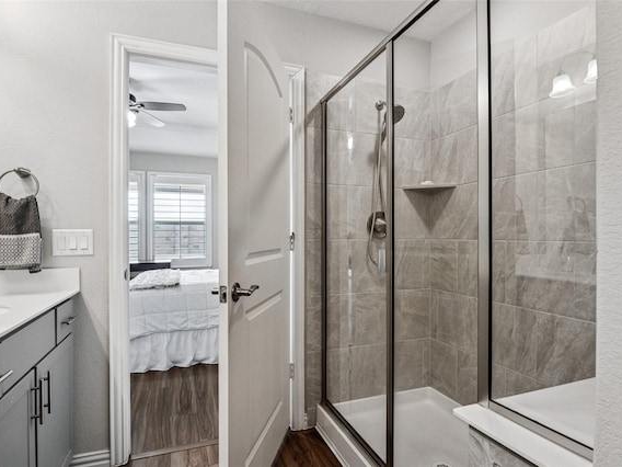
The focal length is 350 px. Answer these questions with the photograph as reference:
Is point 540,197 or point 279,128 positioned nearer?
point 540,197

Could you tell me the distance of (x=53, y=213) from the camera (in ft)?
5.43

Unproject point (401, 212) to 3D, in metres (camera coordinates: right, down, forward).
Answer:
(0.38, -0.09, 1.51)

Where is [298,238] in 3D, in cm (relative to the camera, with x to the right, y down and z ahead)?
(-7, 3, 204)

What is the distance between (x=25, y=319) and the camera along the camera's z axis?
3.69 ft

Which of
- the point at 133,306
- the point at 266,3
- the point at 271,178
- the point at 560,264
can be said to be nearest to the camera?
the point at 560,264

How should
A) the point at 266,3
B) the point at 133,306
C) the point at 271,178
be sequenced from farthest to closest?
the point at 133,306 → the point at 266,3 → the point at 271,178

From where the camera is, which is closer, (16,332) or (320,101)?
(16,332)

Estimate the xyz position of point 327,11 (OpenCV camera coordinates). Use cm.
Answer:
(10, -132, 211)

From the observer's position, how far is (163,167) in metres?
5.81

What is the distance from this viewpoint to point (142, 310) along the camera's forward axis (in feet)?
9.61

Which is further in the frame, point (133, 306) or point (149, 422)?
point (133, 306)

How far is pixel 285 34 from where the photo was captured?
207cm

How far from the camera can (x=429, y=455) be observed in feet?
5.25

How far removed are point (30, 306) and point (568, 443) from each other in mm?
1719

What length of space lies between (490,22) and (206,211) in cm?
553

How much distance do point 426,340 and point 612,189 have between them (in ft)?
4.45

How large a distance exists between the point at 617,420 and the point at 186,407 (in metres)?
2.33

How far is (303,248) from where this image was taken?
2062 millimetres

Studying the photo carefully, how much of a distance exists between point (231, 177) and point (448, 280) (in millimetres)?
1149

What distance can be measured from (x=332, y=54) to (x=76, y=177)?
1.59m

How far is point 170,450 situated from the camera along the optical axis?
1839 millimetres

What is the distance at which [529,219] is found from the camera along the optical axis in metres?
1.09
